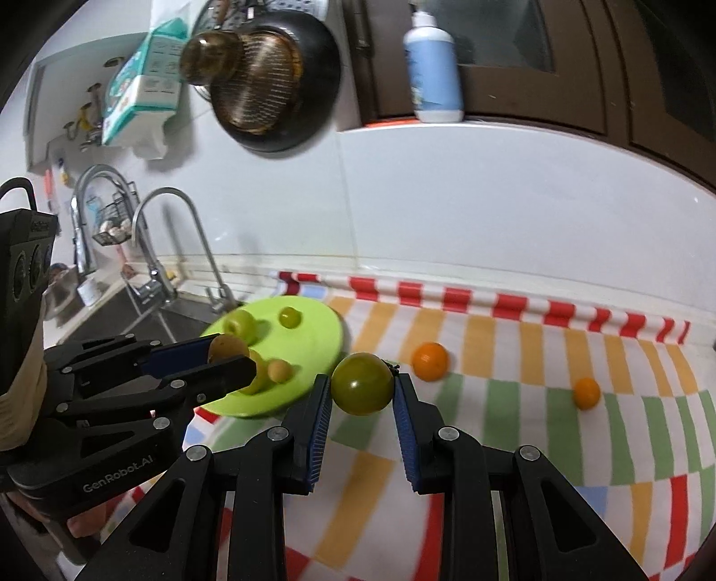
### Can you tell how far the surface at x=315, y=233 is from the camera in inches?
I'd say 16.4 inches.

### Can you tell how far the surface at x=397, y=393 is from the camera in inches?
I'd say 4.2 inches.

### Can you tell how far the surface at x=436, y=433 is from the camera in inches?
I'd say 3.0 inches.

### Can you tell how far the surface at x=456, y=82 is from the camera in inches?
I'd say 9.1 inches.

